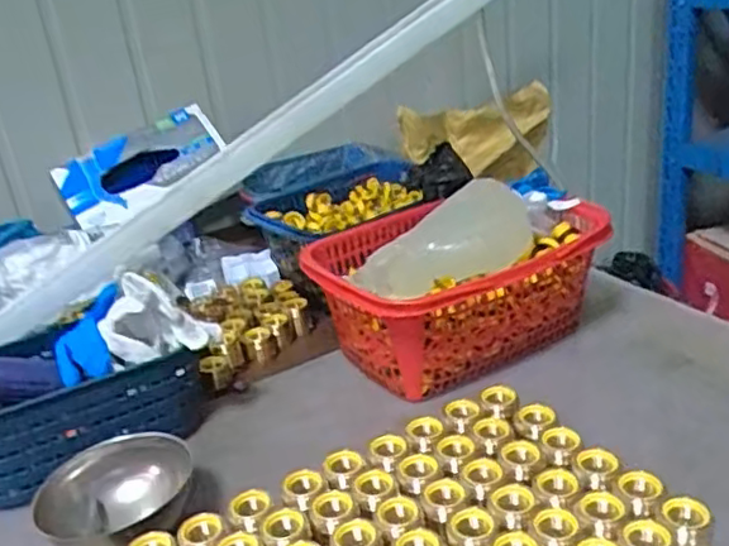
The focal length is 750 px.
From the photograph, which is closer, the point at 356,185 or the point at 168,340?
the point at 168,340

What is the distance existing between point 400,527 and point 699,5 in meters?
1.278

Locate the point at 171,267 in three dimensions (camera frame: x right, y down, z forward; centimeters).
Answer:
(-24.4, -0.7, 94.5)

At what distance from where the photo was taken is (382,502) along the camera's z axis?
480 mm

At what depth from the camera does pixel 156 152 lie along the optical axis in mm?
1001

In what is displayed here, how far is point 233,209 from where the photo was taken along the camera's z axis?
1111 millimetres

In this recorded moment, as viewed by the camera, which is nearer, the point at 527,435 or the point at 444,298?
the point at 527,435

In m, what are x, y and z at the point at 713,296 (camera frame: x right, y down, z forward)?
(0.676, 0.045, 1.446)

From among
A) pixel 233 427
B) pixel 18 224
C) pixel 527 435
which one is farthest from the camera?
pixel 18 224

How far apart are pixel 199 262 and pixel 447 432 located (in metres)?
0.544

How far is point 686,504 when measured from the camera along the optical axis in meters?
0.442

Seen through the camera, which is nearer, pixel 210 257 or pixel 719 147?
pixel 210 257

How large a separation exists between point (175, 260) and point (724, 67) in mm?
1205

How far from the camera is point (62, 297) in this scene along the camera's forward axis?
0.733m

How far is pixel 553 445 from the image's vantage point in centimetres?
51.5

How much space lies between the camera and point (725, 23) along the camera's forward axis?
1.442 metres

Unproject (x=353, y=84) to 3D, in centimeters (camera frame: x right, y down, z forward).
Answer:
(-1.0, -17.6, 69.5)

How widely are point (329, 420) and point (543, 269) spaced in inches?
9.17

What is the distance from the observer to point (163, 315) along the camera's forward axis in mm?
631

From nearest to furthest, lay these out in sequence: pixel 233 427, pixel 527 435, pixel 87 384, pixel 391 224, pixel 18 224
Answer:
pixel 527 435 → pixel 87 384 → pixel 233 427 → pixel 391 224 → pixel 18 224

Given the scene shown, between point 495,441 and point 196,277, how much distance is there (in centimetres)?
53.3

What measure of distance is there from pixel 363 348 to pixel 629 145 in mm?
1103

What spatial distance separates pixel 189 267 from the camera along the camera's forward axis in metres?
0.971
